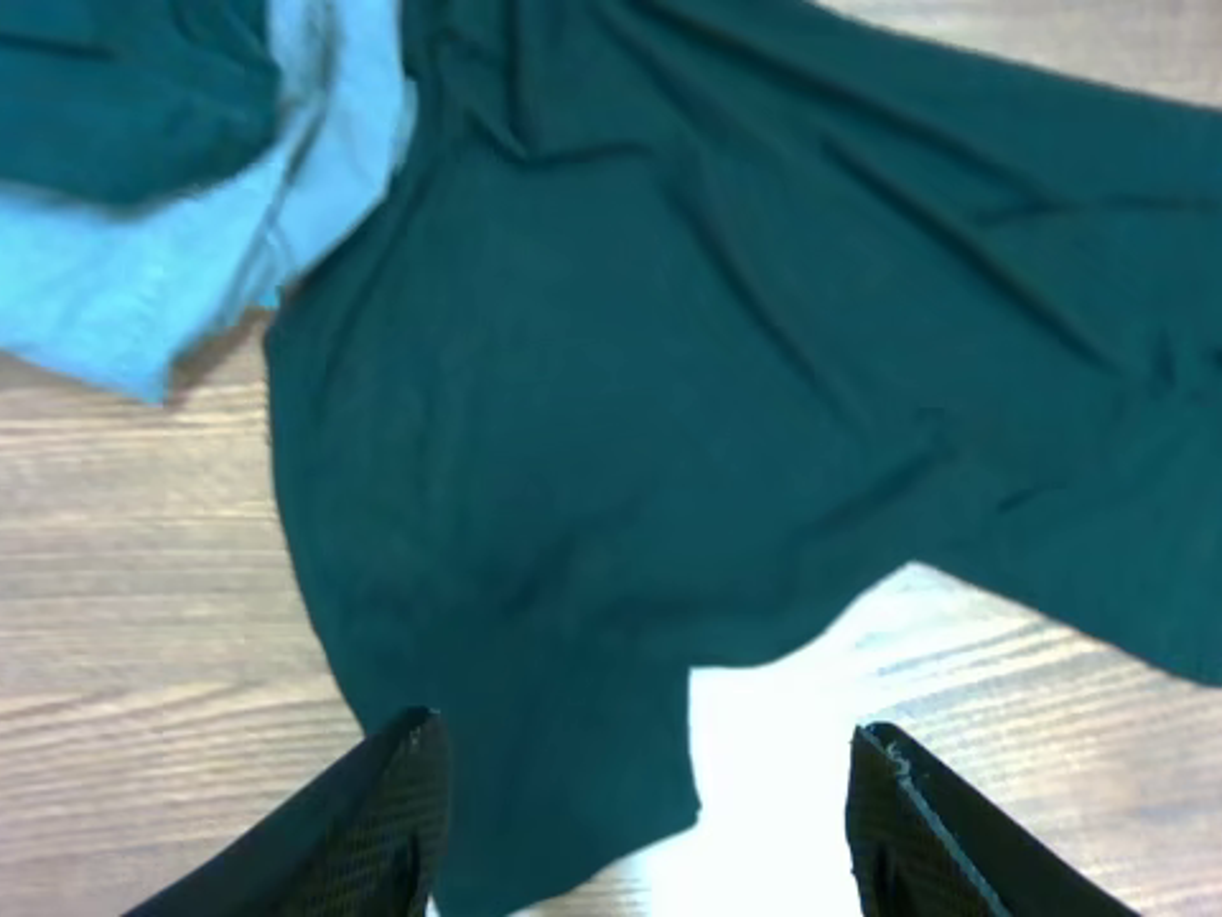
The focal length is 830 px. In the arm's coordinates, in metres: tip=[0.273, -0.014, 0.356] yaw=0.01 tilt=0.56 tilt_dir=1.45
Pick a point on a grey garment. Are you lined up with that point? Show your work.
Grey garment: at (87, 289)
Spot straight below the gripper: (597, 587)
Offset right in the image ≈ -0.229 m
Offset up in the image ≈ 0.133 m
Image right, in the arm's axes = (cos(yaw), sin(yaw)) = (cos(0.01), sin(0.01)) = (1.000, 0.010)
Image up, in the arm's axes = (-sin(yaw), cos(yaw)) = (-0.010, 1.000)
Move = offset right × image right + offset up × image up = -0.229 × (1.000, 0.010) + 0.133 × (-0.010, 1.000) = (-0.230, 0.131) m
Target = tip + move = (0.273, -0.014) + (-0.230, 0.131) = (0.043, 0.117) m
Distance to move = √((-0.230)² + 0.131²) = 0.265 m
Lined up (within 0.02 m)? 0.265 ≥ 0.02, so no
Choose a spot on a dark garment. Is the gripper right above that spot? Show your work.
Dark garment: at (813, 301)
Spot straight below the gripper: (597, 587)
Offset right in the image ≈ 0.122 m
Offset up in the image ≈ 0.164 m
Image right, in the arm's axes = (cos(yaw), sin(yaw)) = (cos(0.01), sin(0.01)) = (1.000, 0.010)
Image up, in the arm's axes = (-sin(yaw), cos(yaw)) = (-0.010, 1.000)
Move = offset right × image right + offset up × image up = 0.122 × (1.000, 0.010) + 0.164 × (-0.010, 1.000) = (0.120, 0.165) m
Target = tip + move = (0.273, -0.014) + (0.120, 0.165) = (0.393, 0.151) m
Distance to move = √(0.120² + 0.165²) = 0.204 m
Lined up (within 0.02 m)? 0.204 ≥ 0.02, so no
